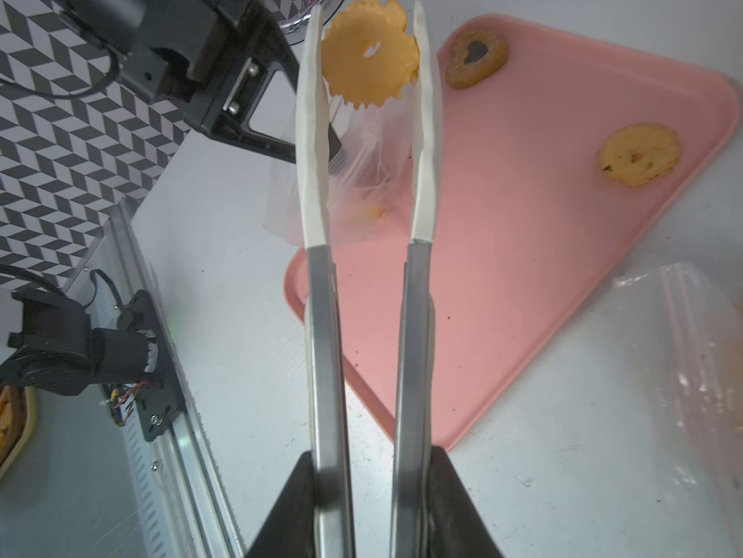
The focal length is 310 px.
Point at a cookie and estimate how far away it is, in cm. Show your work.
Pixel: (637, 155)
Edges: (628, 125), (650, 181)
Apparent span = √((650 − 628)² + (181 − 125)²) = 60 px
Actual span ≈ 4.1 cm
Depth = focal length × actual span ÷ apparent span = 310 × 4.1 ÷ 60 = 21.2 cm
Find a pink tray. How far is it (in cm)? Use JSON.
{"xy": [561, 270], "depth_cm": 21.5}
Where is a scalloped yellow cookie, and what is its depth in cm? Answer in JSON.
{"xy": [369, 52], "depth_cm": 10.7}
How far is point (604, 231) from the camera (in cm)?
20.9
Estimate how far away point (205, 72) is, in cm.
15.3
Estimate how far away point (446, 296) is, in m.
0.246
